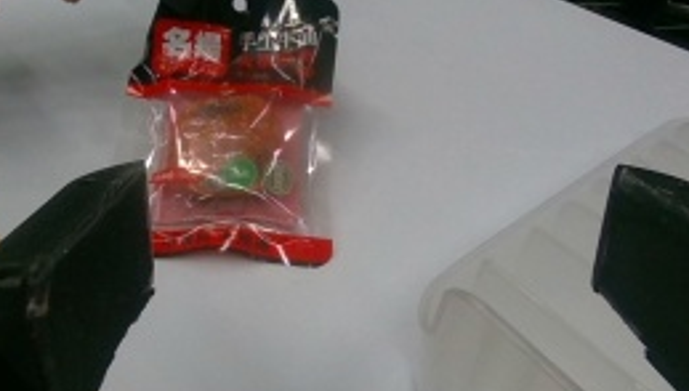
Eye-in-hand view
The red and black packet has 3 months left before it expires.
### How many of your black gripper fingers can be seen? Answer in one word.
Two

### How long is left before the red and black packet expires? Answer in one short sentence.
It has 3 months left before it expires.

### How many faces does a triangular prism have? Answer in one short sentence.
A triangular prism has five faces.

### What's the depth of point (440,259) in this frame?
Approx. 11.7 inches

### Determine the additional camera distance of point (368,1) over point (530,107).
Approx. 4.1 inches

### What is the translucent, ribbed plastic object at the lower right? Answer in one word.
Container

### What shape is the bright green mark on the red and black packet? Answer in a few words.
Round, like a circle.

